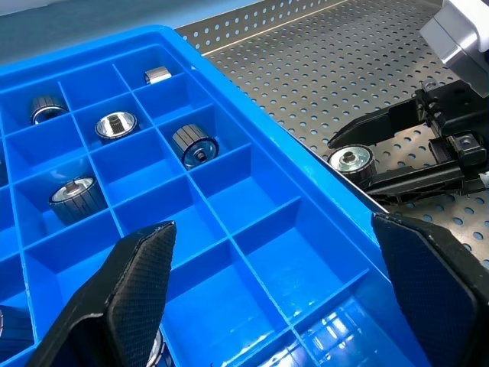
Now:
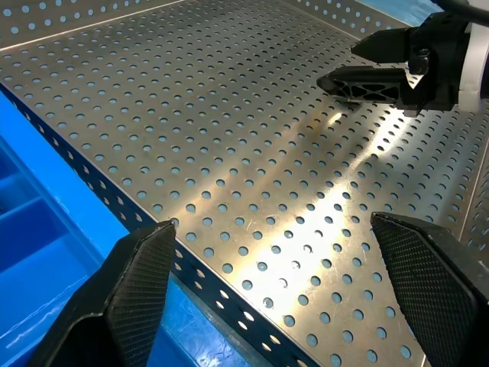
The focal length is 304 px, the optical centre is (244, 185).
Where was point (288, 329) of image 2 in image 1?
hidden
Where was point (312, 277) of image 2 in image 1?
hidden
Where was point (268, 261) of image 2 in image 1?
hidden
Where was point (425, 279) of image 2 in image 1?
on the gripper
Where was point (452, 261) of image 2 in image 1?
on the gripper
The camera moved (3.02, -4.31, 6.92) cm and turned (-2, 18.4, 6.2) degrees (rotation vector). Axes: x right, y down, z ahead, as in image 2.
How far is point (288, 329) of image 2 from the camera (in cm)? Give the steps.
In image 1: hidden, so can't triangulate
Depth: about 19.2 cm
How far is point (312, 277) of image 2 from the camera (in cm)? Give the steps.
In image 1: hidden, so can't triangulate
Depth: about 21.9 cm
